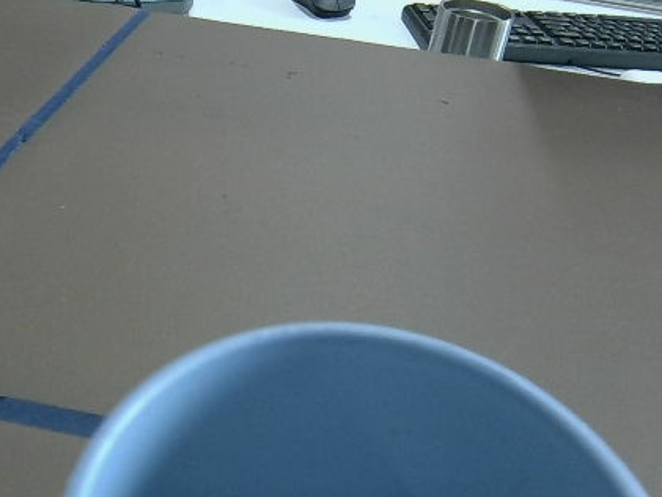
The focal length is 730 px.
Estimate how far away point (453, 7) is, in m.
0.571
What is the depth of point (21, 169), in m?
0.360
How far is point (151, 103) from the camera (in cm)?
43.1
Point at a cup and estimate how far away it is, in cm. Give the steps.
Location: (469, 29)
Edge pixels: (434, 22), (509, 35)
Size in the image = sqrt((509 - 434)^2 + (35 - 22)^2) = 76 px
Actual size: about 5.7 cm
Distance from the camera = focal length * actual size / size in the image = 730 * 5.7 / 76 = 54.8 cm
